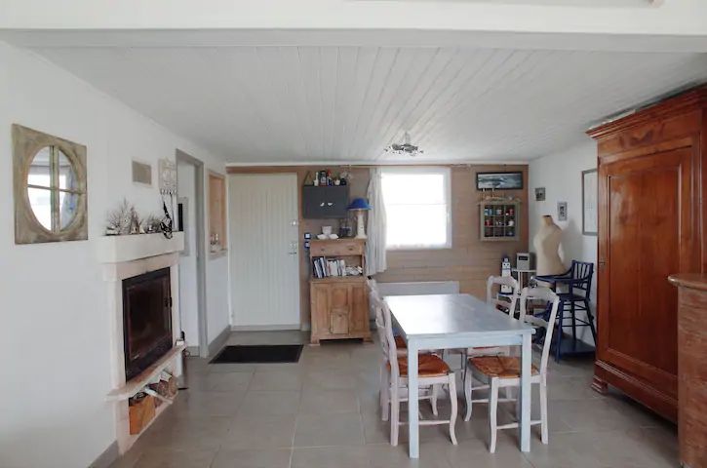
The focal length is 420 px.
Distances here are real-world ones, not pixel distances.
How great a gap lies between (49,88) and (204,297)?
2830 millimetres

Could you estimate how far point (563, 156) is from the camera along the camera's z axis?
16.4 ft

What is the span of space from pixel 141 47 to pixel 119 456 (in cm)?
242

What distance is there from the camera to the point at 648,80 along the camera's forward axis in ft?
8.37

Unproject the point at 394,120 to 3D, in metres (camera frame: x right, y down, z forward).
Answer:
(0.33, -0.91, 3.35)

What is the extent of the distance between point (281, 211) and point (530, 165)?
3.48 metres

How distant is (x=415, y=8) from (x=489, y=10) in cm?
30

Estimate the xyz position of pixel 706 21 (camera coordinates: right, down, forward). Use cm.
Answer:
(145, -87, 172)

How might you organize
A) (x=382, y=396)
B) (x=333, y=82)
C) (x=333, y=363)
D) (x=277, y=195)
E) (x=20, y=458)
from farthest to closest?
1. (x=277, y=195)
2. (x=333, y=363)
3. (x=382, y=396)
4. (x=333, y=82)
5. (x=20, y=458)

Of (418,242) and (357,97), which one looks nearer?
(357,97)

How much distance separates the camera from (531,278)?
4.71 meters

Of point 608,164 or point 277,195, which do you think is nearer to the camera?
point 608,164

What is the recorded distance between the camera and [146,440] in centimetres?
285

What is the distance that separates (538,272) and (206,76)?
4007 millimetres

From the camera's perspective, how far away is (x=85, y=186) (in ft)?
7.75

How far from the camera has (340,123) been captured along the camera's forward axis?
3.44 m

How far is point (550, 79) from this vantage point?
8.11 feet

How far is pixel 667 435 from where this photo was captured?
2.77 meters

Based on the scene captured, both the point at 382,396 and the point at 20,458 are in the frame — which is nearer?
the point at 20,458

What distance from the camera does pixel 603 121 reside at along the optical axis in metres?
3.51

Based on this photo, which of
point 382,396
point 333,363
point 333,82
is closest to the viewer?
point 333,82

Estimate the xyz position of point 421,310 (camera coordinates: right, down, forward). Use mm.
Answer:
(526, 590, 3227)

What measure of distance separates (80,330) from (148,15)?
66.7 inches
